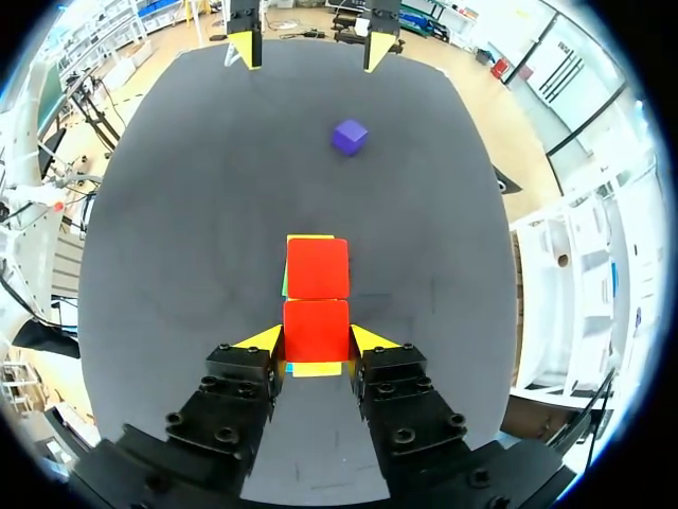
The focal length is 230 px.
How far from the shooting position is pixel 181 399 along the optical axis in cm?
17.1

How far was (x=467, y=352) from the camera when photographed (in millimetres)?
224

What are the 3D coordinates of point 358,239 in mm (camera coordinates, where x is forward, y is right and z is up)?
(242, 38, 8)

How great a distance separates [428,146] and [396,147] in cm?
6.1

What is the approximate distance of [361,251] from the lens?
239 mm

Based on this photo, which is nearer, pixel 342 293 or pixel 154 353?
pixel 342 293

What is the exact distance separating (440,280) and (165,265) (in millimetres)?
321

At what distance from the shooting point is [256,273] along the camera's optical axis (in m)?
0.220

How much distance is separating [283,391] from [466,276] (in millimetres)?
260

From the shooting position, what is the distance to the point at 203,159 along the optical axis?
244mm

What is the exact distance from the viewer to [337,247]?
102mm

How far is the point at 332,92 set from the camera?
0.298 m

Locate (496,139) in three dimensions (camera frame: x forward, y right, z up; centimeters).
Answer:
(137.6, 153.3, 95.1)

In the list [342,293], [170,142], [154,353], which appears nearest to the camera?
[342,293]

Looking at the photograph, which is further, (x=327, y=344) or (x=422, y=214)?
(x=422, y=214)

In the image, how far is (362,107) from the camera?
0.974 ft

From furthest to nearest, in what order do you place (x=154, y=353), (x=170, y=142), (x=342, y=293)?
(x=170, y=142) > (x=154, y=353) > (x=342, y=293)

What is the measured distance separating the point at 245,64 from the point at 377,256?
0.420 metres

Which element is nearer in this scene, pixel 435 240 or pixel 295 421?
pixel 295 421

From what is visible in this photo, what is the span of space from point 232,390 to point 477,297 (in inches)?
11.80

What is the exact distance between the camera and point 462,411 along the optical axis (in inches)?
7.92

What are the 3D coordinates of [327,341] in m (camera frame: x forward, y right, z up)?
(0.102, 0.002, -0.046)

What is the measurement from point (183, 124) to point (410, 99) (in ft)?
1.268
